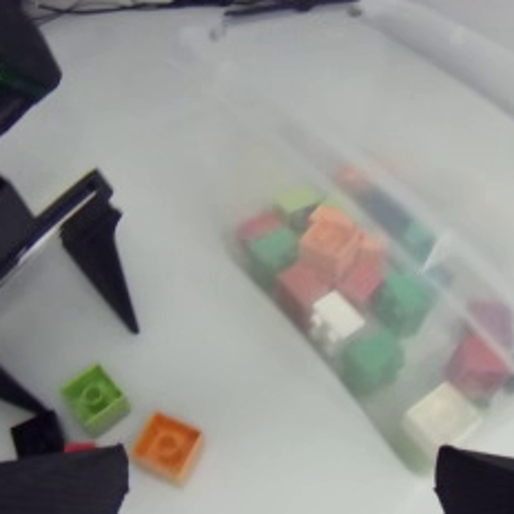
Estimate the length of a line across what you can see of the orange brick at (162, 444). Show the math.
True span ≈ 3.6 cm
Edge pixels: (138, 432), (194, 460)
Span in pixels = √((194 - 138)² + (460 - 432)²) = 63 px
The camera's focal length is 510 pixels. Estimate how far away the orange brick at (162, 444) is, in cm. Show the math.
Distance = focal length × true span / span in pixels = 510 × 3.6 / 63 = 29.1 cm
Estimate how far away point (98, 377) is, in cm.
30.0
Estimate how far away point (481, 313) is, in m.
0.15
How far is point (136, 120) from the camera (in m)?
0.51
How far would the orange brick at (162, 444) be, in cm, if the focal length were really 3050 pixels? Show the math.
Distance = focal length × true span / span in pixels = 3050 × 3.6 / 63 = 174.3 cm
